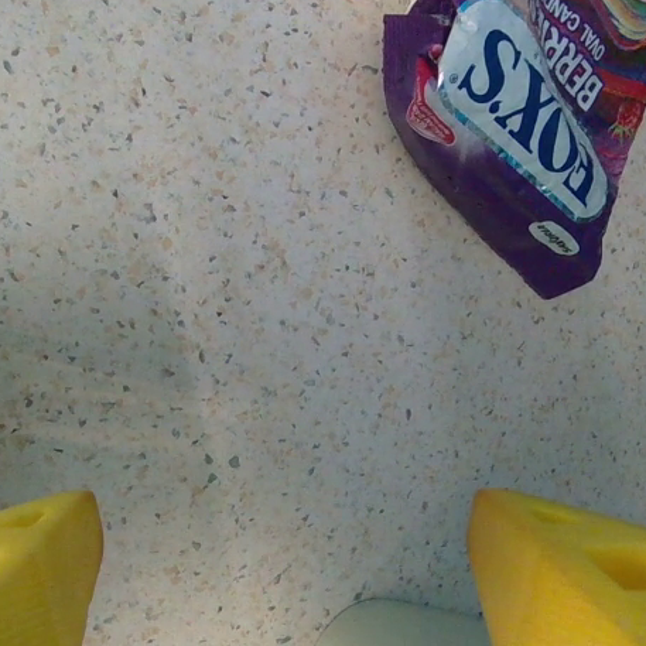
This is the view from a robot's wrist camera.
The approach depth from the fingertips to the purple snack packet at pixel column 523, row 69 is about 105mm.
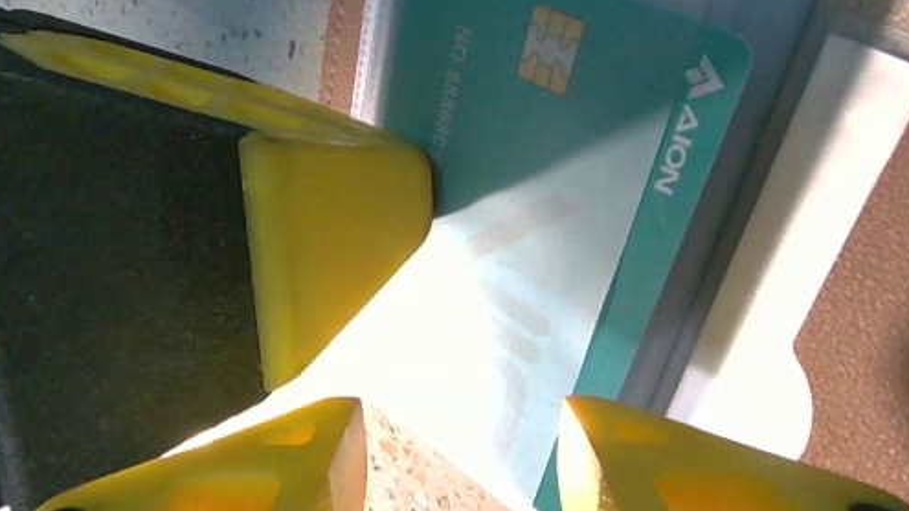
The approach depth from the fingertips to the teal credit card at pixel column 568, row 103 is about 26mm.
